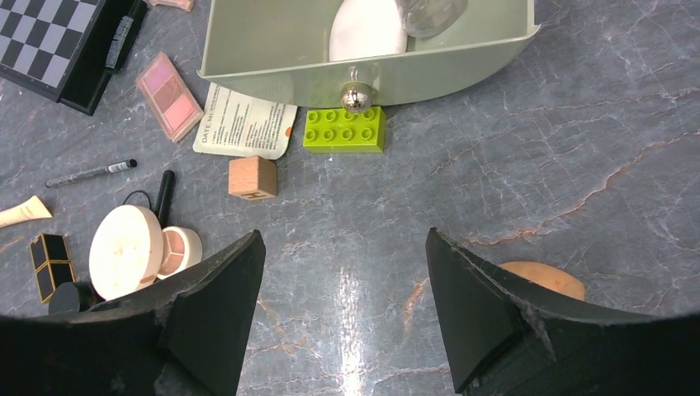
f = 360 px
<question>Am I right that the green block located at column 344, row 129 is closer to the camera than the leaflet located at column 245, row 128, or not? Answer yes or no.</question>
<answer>Yes.</answer>
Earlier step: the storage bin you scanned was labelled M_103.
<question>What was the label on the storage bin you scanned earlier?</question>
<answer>M_103</answer>
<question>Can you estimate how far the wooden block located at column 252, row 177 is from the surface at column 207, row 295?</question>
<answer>Around 8.3 inches.</answer>
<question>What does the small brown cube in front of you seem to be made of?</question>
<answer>It seems to be made of wood.</answer>
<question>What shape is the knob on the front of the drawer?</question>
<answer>The knob is round, like a ball.</answer>
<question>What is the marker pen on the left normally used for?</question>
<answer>It is normally used for writing or drawing.</answer>
